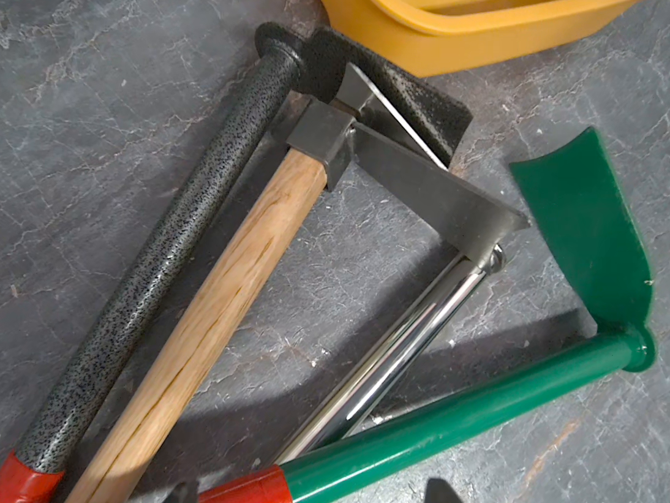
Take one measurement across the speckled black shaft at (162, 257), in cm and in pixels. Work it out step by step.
Actual span ≈ 22.8 cm
Edges: (33, 468), (292, 48)
Span in the image = sqrt((292 - 33)^2 + (468 - 48)^2) = 493 px
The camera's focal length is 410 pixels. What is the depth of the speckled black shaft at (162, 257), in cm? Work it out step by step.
Depth = focal length * actual span / span in the image = 410 * 22.8 / 493 = 19.0 cm
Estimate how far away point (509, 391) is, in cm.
22.0
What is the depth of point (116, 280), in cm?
21.9
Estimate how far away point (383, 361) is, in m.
0.220
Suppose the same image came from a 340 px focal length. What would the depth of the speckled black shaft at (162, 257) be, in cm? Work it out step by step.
Depth = focal length * actual span / span in the image = 340 * 22.8 / 493 = 15.7 cm
